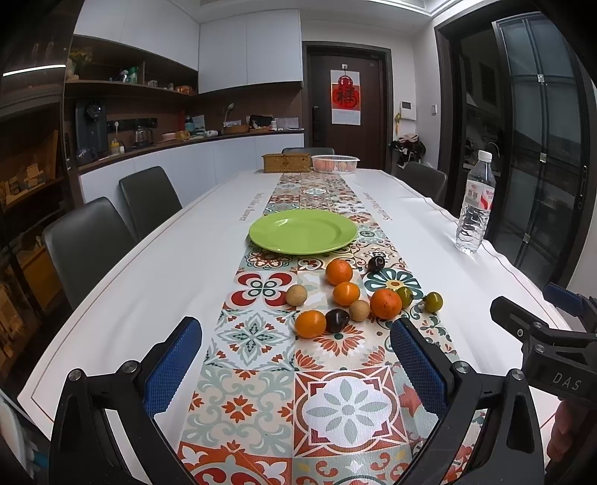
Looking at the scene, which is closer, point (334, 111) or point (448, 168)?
point (448, 168)

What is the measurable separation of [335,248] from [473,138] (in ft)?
9.611

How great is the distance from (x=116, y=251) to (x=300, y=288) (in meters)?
0.800

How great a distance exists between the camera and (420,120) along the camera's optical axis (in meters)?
1.872

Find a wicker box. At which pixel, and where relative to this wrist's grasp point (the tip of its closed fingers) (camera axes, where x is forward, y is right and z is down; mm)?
(286, 162), offset (1023, -49, -517)

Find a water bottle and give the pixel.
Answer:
(476, 209)

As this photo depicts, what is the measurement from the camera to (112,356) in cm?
20.0

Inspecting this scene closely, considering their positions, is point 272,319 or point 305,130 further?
point 305,130

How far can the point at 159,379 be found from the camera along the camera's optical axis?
0.063 m

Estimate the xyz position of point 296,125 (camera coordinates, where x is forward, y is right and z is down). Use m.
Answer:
(2.079, 0.000, -1.298)

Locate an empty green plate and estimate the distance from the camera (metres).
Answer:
(302, 231), 0.487 metres

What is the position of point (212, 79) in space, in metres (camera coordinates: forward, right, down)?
(1.612, -0.800, -1.662)

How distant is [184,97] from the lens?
5.412 feet

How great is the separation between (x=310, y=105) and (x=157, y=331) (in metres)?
2.562

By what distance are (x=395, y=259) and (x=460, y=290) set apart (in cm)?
13.4

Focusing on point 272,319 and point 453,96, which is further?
point 453,96

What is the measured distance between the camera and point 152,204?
1006 millimetres

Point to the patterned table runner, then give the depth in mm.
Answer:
[258,336], 252 mm

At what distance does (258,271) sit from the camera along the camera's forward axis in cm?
36.9

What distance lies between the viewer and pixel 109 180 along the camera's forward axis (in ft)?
2.509

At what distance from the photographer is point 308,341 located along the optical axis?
0.800ft

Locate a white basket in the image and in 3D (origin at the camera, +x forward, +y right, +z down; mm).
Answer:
(335, 163), at (1124, 205, -470)
